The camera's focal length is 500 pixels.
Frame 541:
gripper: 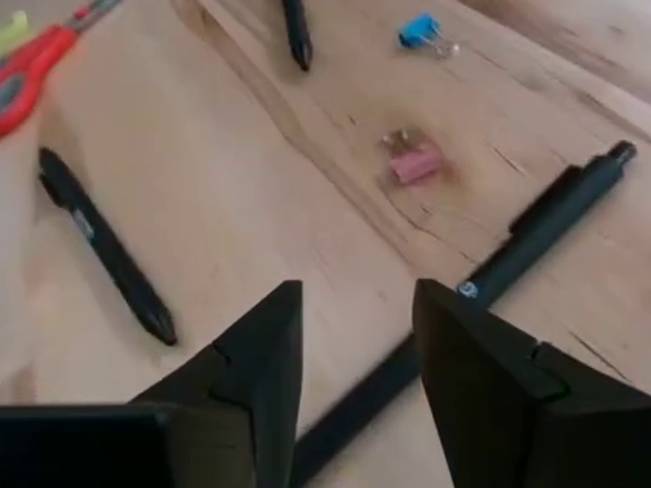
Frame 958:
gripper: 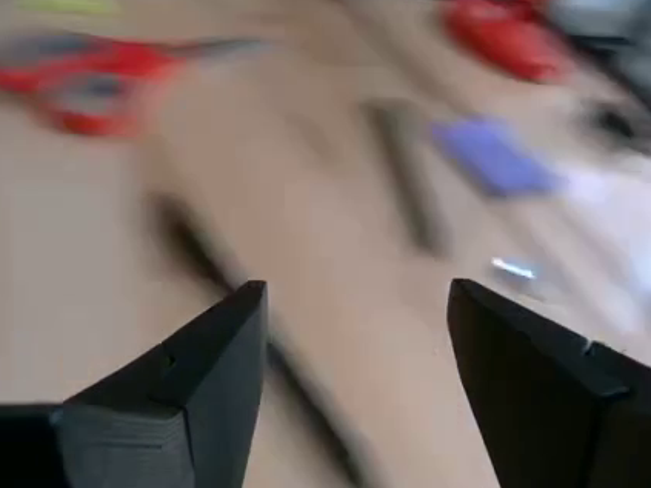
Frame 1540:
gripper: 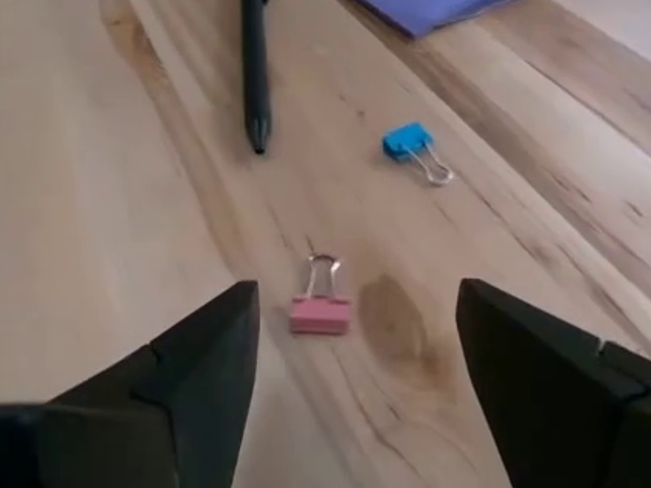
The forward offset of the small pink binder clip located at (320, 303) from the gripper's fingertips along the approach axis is 21 mm.
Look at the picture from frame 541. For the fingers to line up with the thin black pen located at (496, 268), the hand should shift 37 mm to the right.
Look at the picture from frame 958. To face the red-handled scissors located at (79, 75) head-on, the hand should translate 130 mm to the left and 34 mm up.
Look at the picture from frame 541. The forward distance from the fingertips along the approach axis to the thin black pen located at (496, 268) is 26 mm.
